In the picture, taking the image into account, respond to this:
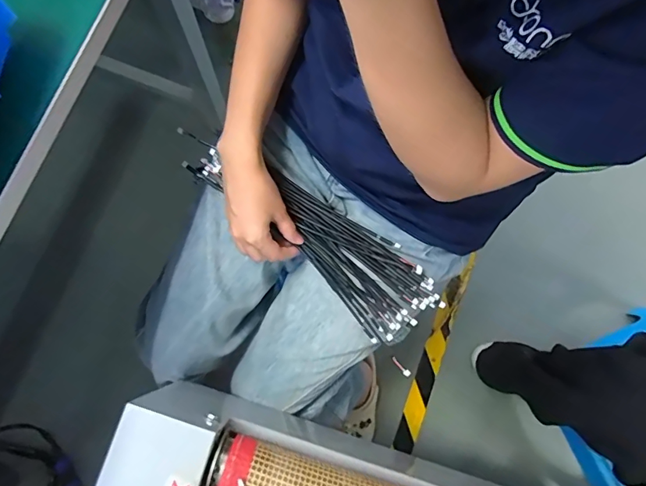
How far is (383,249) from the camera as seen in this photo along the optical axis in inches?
19.31

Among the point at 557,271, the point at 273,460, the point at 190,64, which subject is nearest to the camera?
the point at 273,460

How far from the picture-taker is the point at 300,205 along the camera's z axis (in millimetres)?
489

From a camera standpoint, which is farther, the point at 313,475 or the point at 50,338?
the point at 50,338

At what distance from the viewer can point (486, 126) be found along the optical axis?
0.28 m

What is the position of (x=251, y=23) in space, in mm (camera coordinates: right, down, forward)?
(-71, -218, 434)

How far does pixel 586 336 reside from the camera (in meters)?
1.05

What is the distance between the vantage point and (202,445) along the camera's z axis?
1.264 feet

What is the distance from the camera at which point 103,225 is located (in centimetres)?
100.7

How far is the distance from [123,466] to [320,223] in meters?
0.30

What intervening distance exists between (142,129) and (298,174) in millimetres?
648

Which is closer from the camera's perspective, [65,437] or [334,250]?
[334,250]

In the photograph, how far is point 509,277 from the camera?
1160 mm

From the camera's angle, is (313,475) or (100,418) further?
(100,418)

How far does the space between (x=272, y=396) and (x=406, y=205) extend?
11.40 inches

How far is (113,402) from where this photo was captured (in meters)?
0.99

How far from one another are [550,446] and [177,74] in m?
1.09

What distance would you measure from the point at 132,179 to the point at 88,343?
15.40 inches

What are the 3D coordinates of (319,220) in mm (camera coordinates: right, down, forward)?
(-5, -25, 494)

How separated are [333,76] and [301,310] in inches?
10.70

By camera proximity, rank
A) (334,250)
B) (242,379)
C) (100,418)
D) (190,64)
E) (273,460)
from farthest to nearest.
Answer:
(100,418) → (190,64) → (242,379) → (334,250) → (273,460)

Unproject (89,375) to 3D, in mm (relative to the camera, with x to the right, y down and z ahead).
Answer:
(-530, 300, 984)

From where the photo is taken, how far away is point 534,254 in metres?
1.20
